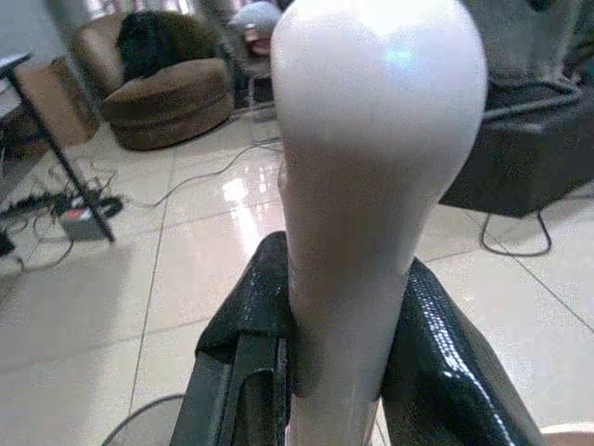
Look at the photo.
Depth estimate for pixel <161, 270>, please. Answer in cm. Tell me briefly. Around 122.1 cm.
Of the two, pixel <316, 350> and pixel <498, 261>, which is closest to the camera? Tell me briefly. pixel <316, 350>
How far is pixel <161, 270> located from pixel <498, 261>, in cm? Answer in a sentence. It's about 101.0 cm.
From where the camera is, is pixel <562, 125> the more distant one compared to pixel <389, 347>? yes
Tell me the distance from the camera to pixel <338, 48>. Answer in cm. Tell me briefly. About 5.8 cm.
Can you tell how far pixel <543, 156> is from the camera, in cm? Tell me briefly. Close to 103.2 cm.
